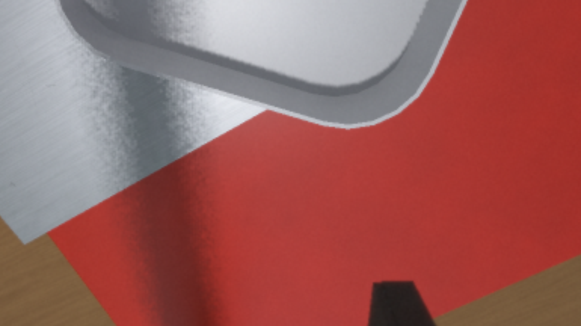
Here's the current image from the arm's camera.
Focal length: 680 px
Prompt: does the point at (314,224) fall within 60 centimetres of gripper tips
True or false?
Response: True.

